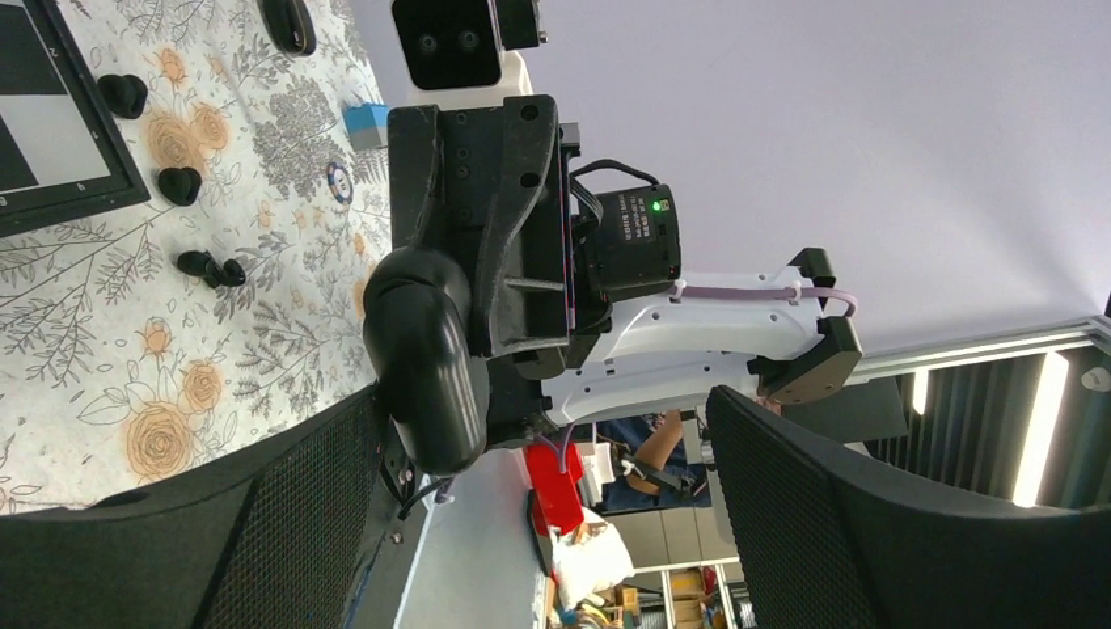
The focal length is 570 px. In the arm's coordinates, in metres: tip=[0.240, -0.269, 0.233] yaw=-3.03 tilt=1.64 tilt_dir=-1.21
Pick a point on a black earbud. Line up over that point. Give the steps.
Black earbud: at (198, 265)
Where the gripper would land: (467, 407)
Gap right in the picture: about 0.005 m, ignoring height (the point only appears left of the landing spot because of the viewpoint)
Gap up in the picture: about 0.169 m
Picture right, in the arm's axes = (cos(yaw), sin(yaw)) = (cos(-3.03), sin(-3.03)) = (-0.994, -0.111)
Picture up, in the arm's axes = (-sin(yaw), cos(yaw)) = (0.111, -0.994)
Move = gap right * picture right + gap up * picture up = 0.005 * (-0.994, -0.111) + 0.169 * (0.111, -0.994) = (0.014, -0.169) m
Target = tip + move = (0.240, -0.269) + (0.014, -0.169) = (0.254, -0.438) m
Distance to move = sqrt(0.014^2 + (-0.169)^2) = 0.170 m
Lined up to begin with (within 0.02 m)? 0.170 >= 0.02, so no
